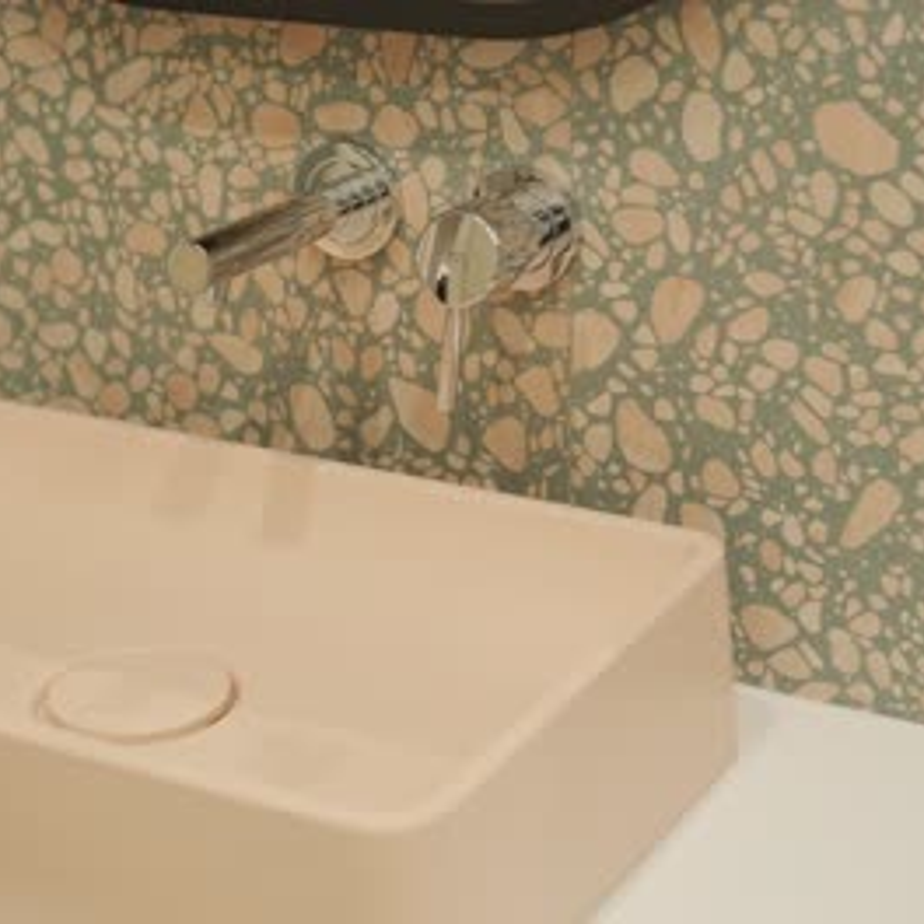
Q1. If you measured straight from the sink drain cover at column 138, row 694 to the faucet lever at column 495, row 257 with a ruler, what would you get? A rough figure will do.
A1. 0.3 m

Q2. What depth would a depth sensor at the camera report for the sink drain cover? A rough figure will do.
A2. 1.4 m

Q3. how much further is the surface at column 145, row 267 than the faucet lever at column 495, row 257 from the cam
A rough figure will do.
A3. 0.2 m

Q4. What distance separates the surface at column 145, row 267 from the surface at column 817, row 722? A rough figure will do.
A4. 0.4 m

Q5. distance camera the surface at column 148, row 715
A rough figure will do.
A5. 1.4 m

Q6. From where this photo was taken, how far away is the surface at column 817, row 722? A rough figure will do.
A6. 1.4 m

